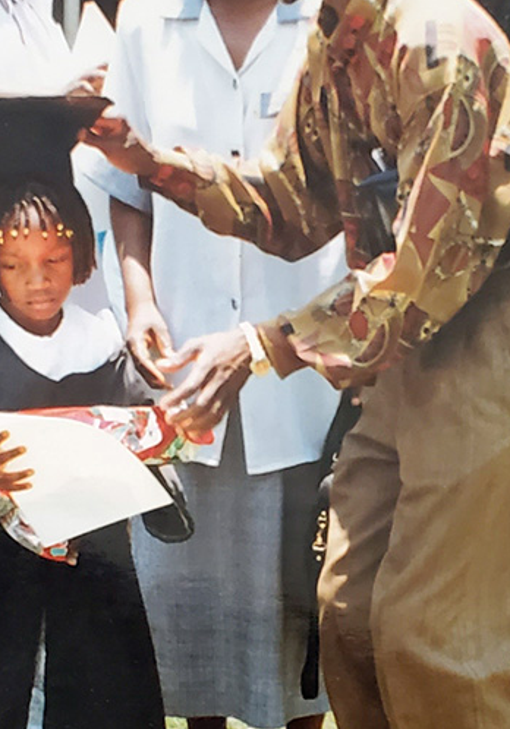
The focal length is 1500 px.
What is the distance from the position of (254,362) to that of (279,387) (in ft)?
0.63

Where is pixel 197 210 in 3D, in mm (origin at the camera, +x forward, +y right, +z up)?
(3172, -123, 327)

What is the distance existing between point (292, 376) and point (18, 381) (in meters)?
0.58

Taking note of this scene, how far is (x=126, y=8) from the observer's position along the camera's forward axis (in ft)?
10.5

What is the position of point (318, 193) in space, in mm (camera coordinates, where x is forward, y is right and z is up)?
(3145, 133, 356)

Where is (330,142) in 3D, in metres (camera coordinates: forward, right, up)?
(3.10, 0.15, 0.46)

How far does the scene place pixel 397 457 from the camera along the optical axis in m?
3.11

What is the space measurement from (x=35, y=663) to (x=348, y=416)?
2.79 ft

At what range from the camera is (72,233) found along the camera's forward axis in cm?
314

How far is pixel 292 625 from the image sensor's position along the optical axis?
3.30 metres

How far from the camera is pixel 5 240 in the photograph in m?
3.10

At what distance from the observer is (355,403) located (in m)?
3.19

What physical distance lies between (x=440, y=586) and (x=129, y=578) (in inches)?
26.2

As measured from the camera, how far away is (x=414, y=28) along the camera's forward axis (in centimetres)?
293

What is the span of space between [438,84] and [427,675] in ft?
3.79

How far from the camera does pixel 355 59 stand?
3023 millimetres

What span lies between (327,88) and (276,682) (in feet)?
4.30

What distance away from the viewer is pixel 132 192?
3181 mm
